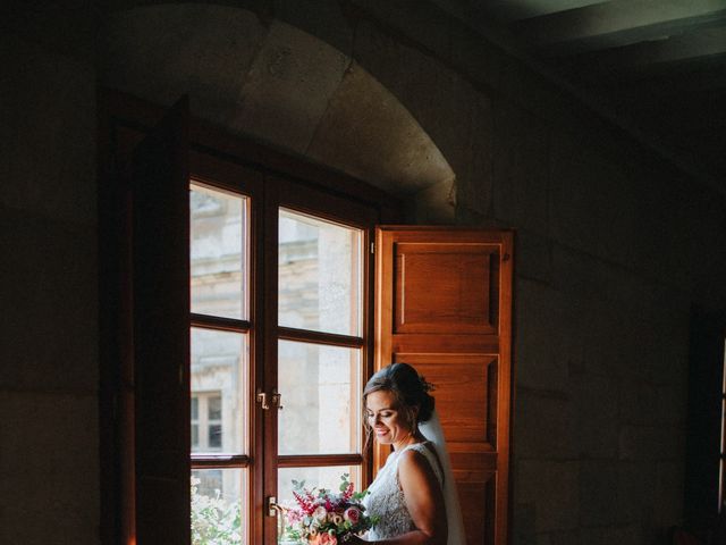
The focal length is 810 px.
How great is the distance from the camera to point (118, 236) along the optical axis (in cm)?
242

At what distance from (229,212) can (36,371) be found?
35.2 feet

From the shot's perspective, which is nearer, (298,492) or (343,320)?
(298,492)

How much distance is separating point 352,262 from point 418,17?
1101mm

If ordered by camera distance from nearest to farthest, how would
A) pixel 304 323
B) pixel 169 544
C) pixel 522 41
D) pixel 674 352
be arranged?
pixel 169 544
pixel 522 41
pixel 674 352
pixel 304 323

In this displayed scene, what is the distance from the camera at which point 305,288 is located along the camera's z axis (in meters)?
11.0

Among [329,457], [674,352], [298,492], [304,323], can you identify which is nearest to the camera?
[298,492]

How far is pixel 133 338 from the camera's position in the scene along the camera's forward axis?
2396 millimetres

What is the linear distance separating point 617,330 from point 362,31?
277 centimetres

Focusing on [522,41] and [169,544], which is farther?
[522,41]

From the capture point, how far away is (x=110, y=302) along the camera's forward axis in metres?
2.45

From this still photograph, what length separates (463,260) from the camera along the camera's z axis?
3.46 metres

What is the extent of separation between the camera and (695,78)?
4.36m

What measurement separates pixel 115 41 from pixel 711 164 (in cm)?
477

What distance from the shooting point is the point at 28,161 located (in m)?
2.11

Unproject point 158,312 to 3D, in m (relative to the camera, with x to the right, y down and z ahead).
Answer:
(-0.55, 0.11, 2.20)

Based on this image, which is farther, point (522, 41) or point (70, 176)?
point (522, 41)

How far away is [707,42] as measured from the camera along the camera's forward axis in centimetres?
390

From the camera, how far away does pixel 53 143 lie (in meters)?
2.16

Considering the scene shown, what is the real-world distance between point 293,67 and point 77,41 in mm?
959

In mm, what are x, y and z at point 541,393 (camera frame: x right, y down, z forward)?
(913, 617, 4160)

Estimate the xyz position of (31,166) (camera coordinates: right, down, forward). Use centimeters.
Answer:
(-86, -28, 211)

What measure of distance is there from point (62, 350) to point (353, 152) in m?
1.70
